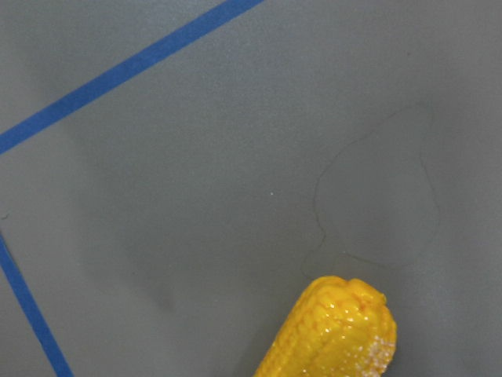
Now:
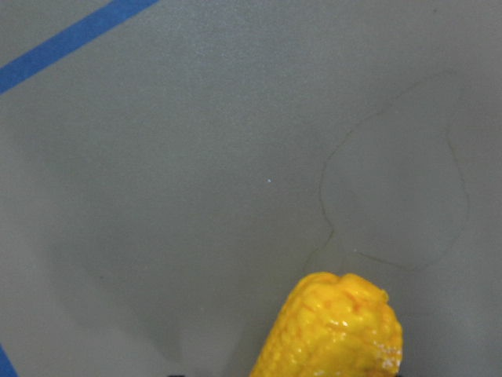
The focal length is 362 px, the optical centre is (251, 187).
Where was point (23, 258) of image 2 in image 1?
[70, 257]
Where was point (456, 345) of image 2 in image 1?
[430, 333]
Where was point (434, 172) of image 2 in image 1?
[409, 186]
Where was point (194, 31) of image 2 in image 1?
[210, 72]
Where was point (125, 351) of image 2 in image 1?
[153, 335]
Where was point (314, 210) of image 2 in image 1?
[310, 217]
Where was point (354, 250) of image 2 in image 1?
[343, 251]
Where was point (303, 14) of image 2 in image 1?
[299, 58]
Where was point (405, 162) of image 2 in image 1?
[385, 178]
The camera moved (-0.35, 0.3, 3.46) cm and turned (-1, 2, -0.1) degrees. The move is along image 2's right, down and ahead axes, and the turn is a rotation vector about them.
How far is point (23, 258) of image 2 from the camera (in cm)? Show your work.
Same point in image 1: (70, 257)
Lens distortion: small
Corrected for the turn = (70, 257) rotated by (1, -2, 0.1) degrees = (54, 251)
Shift in x = 54 - 23 = 31 px
Pixels from centre = 54 - 251 = -197 px
Depth = (focal length * move right - pixels from centre * move ahead) / shift = (362 * (-0.35) - (-197) * 3.46) / 31 = (-126.7 - (-681.62)) / 31 = 554.92 / 31 = 17.9 cm
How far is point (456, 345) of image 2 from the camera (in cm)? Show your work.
Same point in image 1: (430, 333)
Lens distortion: small
Corrected for the turn = (430, 333) rotated by (1, -2, 0.1) degrees = (413, 324)
Shift in x = 413 - 456 = -43 px
Pixels from centre = 413 - 251 = 162 px
Depth = (focal length * move right - pixels from centre * move ahead) / shift = (362 * (-0.35) - 162 * 3.46) / (-43) = (-126.7 - 560.52) / (-43) = -687.22 / (-43) = 16.0 cm
